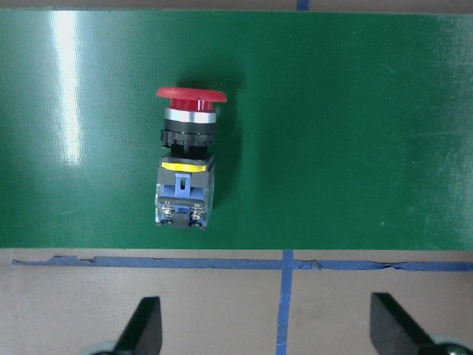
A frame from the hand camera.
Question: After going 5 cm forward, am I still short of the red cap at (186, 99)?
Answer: no

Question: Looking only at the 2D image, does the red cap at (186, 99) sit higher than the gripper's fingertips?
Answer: yes

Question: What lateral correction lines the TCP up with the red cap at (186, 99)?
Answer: left 1.5 in

